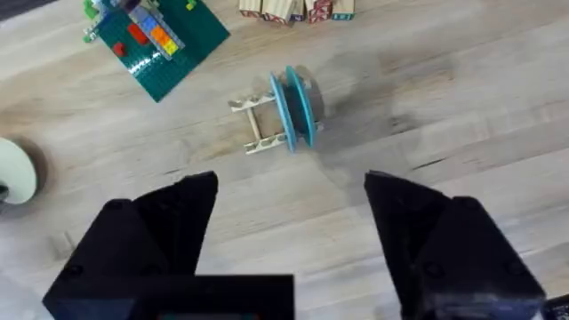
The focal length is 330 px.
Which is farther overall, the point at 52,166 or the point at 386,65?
the point at 52,166

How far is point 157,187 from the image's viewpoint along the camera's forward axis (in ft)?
1.751

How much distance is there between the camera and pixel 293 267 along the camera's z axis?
52.8 cm

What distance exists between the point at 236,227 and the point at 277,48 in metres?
0.291

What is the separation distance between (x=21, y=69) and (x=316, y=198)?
0.528 metres

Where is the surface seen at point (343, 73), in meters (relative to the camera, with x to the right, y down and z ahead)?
(0.084, -0.124, 0.493)

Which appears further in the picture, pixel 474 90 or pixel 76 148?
pixel 76 148

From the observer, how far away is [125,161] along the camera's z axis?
0.534 metres

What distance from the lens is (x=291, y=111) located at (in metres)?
0.452

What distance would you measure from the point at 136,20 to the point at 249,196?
0.300 metres

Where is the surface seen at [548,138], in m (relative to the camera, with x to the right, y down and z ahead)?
(0.384, -0.024, 0.478)

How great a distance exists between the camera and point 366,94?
49.3 centimetres

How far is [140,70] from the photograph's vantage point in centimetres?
51.5

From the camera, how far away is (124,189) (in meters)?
0.540

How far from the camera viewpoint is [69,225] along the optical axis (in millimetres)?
553

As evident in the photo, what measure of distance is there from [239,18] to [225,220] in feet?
1.051

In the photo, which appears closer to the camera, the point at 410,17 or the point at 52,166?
the point at 410,17

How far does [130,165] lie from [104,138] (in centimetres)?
6.2

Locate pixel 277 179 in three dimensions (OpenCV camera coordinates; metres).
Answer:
(-0.016, 0.039, 0.516)

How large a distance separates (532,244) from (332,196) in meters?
0.310

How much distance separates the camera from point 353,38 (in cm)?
48.7
